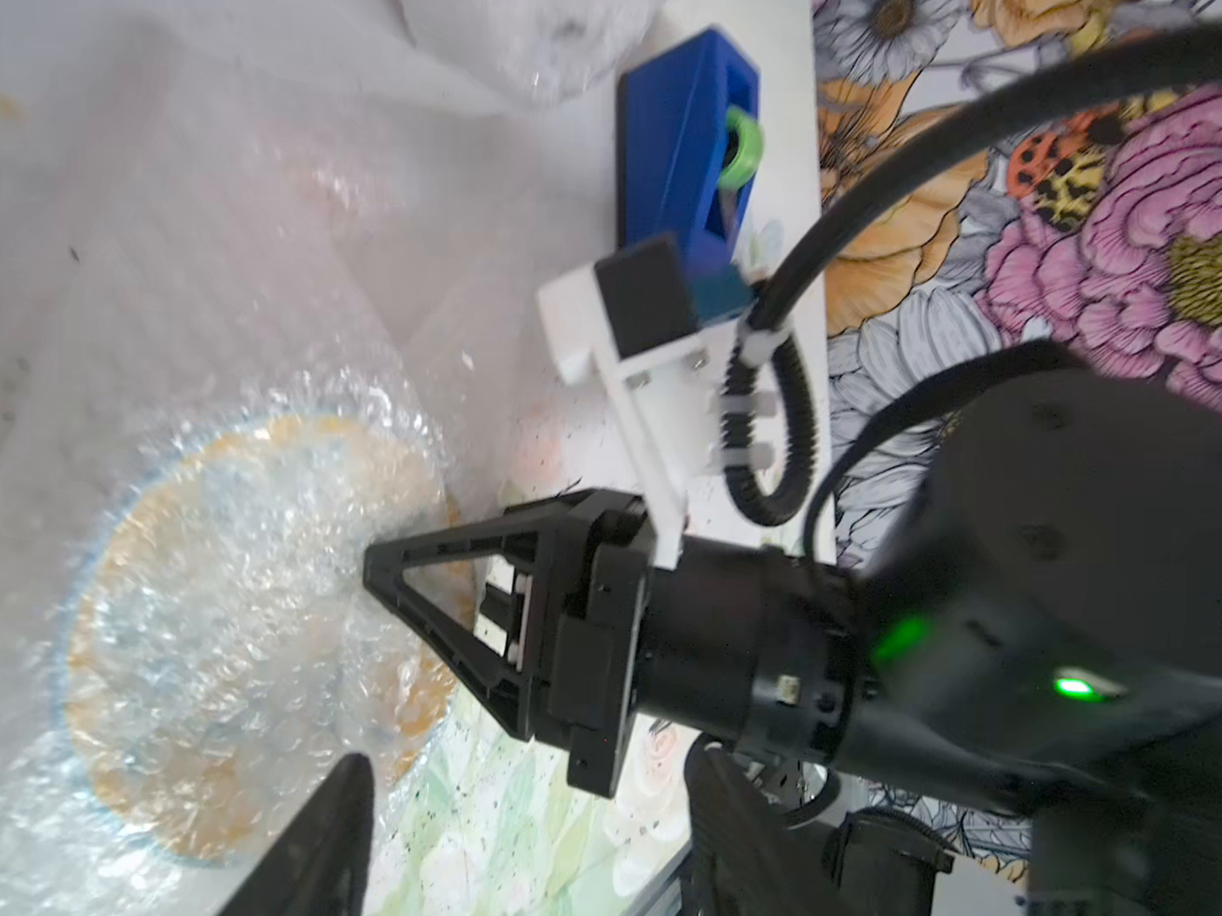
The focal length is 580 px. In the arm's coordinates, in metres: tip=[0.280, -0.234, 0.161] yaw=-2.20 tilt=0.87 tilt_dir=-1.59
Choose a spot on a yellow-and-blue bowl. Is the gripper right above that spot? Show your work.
Yellow-and-blue bowl: at (259, 640)
Where the gripper would land: (259, 622)
Error right in the picture ≈ 0.001 m
Error up in the picture ≈ -0.006 m
Picture right, in the arm's axes = (cos(yaw), sin(yaw)) = (cos(-2.20), sin(-2.20)) = (-0.589, -0.808)
Picture up, in the arm's axes = (-sin(yaw), cos(yaw)) = (0.808, -0.589)
Move = error right × picture right + error up × picture up = 0.001 × (-0.589, -0.808) + (-0.006) × (0.808, -0.589) = (-0.005, 0.003) m
Target = tip + move = (0.280, -0.234) + (-0.005, 0.003) = (0.275, -0.231) m
Length of the move = √((-0.005)² + 0.003²) = 0.006 m
Lined up (within 0.02 m)? 0.006 < 0.02, so yes
